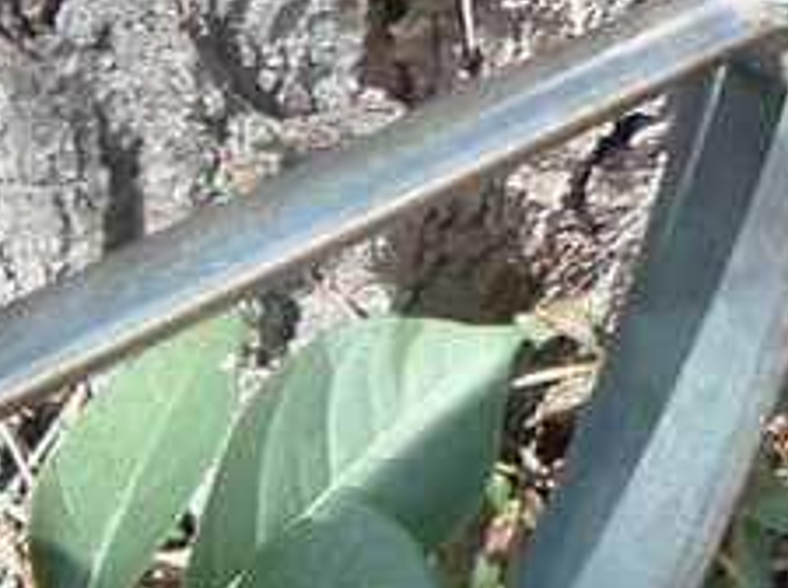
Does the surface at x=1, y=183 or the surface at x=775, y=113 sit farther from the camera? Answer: The surface at x=1, y=183.
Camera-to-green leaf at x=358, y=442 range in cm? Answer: 55.6 centimeters.
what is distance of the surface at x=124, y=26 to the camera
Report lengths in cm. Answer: 59.6 centimeters.
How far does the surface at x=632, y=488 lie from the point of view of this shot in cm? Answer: 52.1 centimeters.
